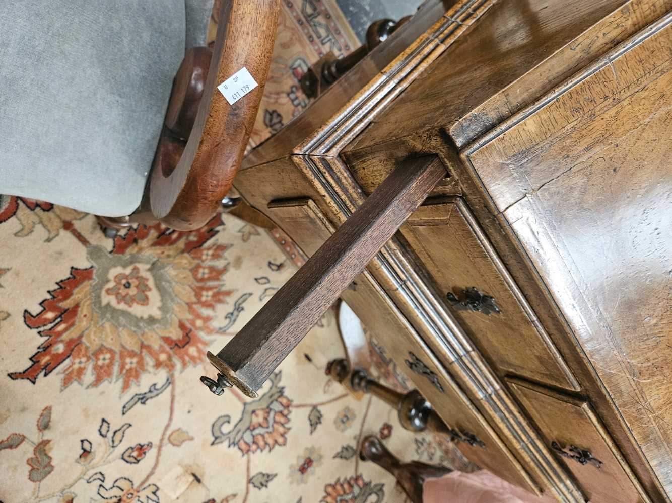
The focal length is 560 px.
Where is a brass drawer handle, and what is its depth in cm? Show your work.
Location: (577, 454)
Edges: (550, 444), (602, 464)
Apparent size = √((602 − 550)² + (464 − 444)²) = 56 px
Actual size ≈ 7.4 cm
Depth = focal length × actual size / apparent size = 560 × 7.4 / 56 = 74.0 cm
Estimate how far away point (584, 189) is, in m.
0.55
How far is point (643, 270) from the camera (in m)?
0.60
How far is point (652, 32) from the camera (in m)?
0.50
